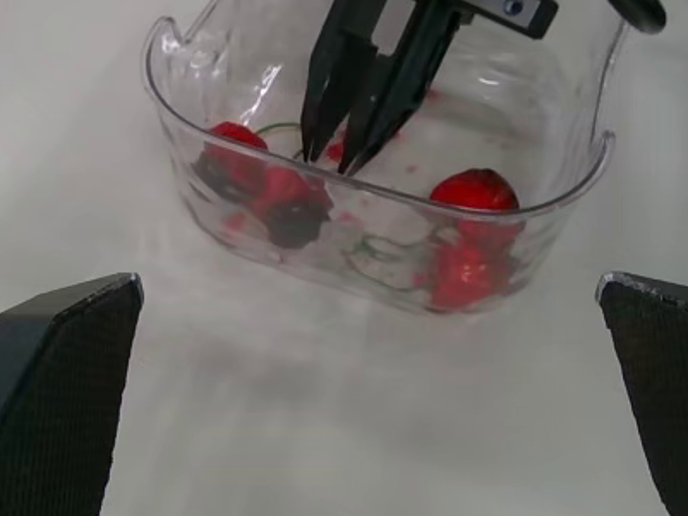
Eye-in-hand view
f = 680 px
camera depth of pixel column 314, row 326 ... 10 inches.
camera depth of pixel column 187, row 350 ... 9 inches.
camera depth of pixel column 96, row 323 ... 3 inches.
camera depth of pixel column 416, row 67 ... 9 inches.
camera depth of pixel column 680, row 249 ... 11 inches.
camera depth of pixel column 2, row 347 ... 3 inches.
